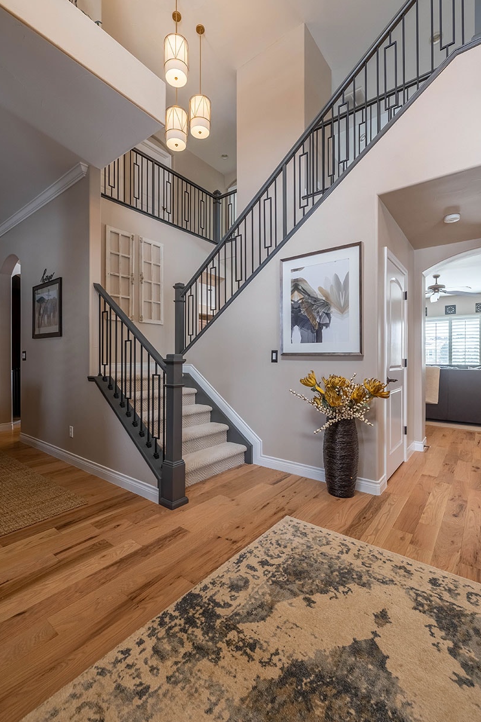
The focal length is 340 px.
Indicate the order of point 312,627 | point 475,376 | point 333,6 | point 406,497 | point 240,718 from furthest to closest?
point 475,376 → point 333,6 → point 406,497 → point 312,627 → point 240,718

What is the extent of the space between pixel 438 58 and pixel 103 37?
561cm

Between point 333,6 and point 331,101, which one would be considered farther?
point 333,6

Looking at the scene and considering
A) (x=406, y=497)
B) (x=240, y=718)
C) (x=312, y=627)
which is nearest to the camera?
(x=240, y=718)

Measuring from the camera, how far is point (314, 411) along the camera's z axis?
3292 mm

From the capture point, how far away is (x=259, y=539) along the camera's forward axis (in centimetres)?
219

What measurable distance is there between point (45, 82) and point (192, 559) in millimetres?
3315

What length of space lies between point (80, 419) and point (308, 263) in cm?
282

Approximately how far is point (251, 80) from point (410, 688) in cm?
667

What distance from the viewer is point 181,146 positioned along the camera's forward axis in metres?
3.78

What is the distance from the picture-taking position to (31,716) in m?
1.12

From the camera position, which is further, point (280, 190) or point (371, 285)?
point (280, 190)

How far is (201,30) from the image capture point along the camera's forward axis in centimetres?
457

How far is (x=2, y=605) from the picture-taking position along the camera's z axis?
1.65 meters

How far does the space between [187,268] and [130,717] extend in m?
5.72

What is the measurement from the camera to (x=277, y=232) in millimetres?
4543

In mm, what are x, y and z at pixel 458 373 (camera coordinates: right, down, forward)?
(3576, 198, 5629)

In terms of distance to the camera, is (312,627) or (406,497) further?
(406,497)

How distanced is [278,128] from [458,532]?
5.24m

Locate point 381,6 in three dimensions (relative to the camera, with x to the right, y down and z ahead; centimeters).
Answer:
(183, -459, 438)

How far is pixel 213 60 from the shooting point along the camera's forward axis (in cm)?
512

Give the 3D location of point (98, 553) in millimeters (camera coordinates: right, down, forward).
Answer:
(-843, 1146, 2056)

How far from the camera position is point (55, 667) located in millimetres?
1315
